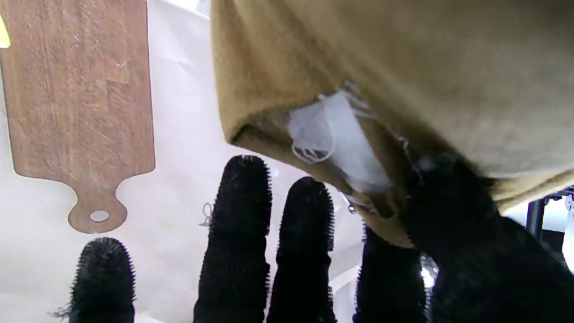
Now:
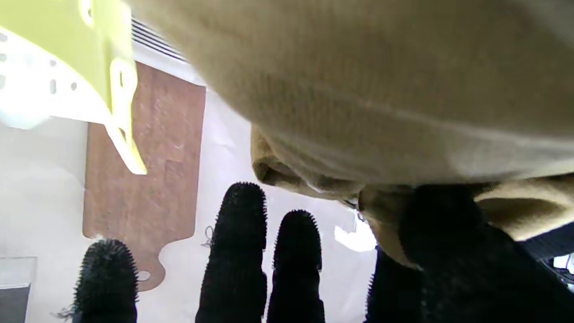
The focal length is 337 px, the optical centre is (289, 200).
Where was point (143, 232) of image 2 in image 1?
[92, 168]
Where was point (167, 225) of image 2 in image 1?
[120, 158]
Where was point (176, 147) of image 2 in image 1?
[117, 66]
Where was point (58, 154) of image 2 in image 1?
out of view
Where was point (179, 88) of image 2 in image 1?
out of view
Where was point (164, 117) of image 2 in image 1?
[97, 28]
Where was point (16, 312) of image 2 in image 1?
out of view
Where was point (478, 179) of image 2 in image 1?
moved
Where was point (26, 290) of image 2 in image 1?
out of view
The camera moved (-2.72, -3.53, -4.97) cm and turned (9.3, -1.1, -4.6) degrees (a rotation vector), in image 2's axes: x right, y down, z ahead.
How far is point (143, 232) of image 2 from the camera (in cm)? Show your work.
Same point in image 1: (92, 168)
Lens distortion: small
Without the rotation = (92, 168) rotated by (-9.3, 1.1, 4.6) degrees = (103, 208)
Parallax in x = 103 − 143 = -40 px
Pixels from centre = 103 − 289 = -186 px
Depth = (focal length × move right − pixels from centre × move ahead) / parallax = (337 × (-2.72) − (-186) × (-4.97)) / (-40) = (-916.64 − 924.42) / (-40) = -1841.06 / (-40) = 46.0 cm
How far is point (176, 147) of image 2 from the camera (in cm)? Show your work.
Same point in image 1: (117, 66)
Lens distortion: small
Without the rotation = (117, 66) rotated by (-9.3, 1.1, 4.6) degrees = (142, 115)
Parallax in x = 142 − 176 = -34 px
Pixels from centre = 142 − 289 = -147 px
Depth = (focal length × move right − pixels from centre × move ahead) / parallax = (337 × (-2.72) − (-147) × (-4.97)) / (-34) = (-916.64 − 730.59) / (-34) = -1647.23 / (-34) = 48.4 cm
